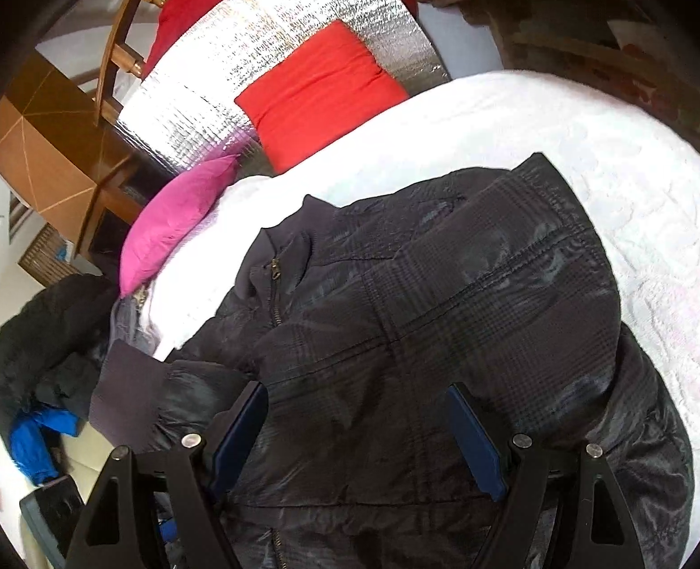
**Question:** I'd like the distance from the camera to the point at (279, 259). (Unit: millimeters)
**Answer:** 295 millimeters

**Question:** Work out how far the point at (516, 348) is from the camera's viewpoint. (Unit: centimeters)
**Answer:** 11.8 centimeters

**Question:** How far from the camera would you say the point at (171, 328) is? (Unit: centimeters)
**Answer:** 56.8 centimeters

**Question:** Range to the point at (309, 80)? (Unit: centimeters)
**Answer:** 57.5 centimeters

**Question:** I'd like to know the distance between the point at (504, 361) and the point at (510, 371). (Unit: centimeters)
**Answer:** 0.7 centimeters

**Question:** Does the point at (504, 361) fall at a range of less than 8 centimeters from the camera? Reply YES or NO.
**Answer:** NO

